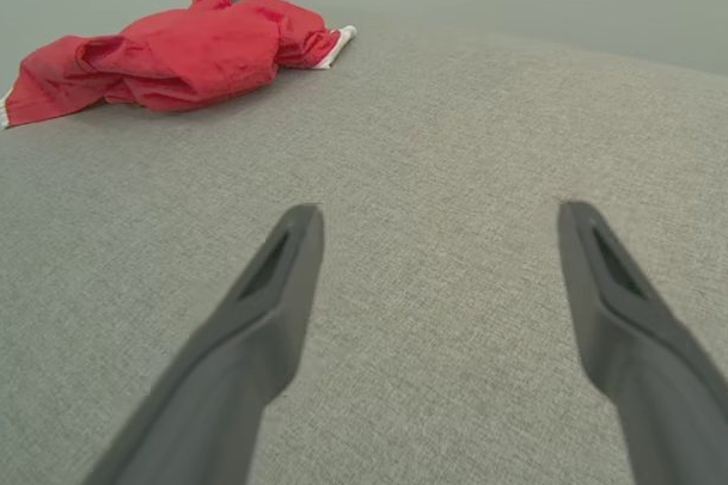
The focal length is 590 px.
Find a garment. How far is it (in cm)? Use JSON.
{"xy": [166, 62], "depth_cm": 39.3}
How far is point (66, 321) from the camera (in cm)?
29.1
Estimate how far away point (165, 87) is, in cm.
40.5
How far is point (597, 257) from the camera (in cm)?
9.4
